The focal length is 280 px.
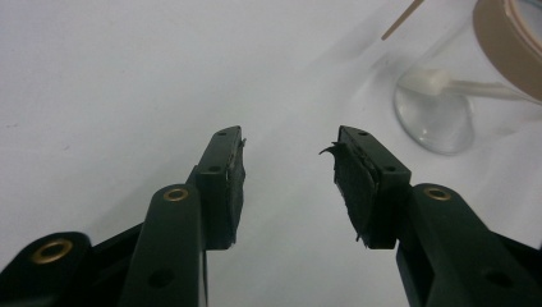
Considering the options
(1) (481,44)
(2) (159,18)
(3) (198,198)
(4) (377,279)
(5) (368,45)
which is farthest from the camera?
(5) (368,45)

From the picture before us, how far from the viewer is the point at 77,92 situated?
17.3cm

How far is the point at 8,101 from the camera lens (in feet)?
0.533

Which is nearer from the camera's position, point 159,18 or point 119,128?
point 119,128

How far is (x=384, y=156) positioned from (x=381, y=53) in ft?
0.606

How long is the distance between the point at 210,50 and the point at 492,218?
24.1 cm

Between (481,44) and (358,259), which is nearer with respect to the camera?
(481,44)

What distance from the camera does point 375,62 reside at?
23.2 centimetres

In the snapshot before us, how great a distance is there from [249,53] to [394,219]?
0.552 feet

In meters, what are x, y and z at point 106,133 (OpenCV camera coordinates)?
(-0.100, -0.012, 0.167)

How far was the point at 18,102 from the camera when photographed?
164mm

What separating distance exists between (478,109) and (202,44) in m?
0.236

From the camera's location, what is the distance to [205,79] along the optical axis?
0.193m

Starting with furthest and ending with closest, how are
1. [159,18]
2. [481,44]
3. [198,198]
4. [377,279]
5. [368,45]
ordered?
[368,45], [159,18], [377,279], [481,44], [198,198]

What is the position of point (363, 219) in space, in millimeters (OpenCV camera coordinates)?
(28, 20, 84)

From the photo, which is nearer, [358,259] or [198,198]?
[198,198]

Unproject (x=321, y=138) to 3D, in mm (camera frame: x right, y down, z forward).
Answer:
(35, -11, 196)

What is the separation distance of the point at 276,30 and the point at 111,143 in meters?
0.148

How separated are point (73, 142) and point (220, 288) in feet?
0.393

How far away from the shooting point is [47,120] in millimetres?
163

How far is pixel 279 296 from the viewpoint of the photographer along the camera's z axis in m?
0.155

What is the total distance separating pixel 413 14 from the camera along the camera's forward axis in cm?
26.3

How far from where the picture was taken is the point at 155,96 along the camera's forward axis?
0.597 ft
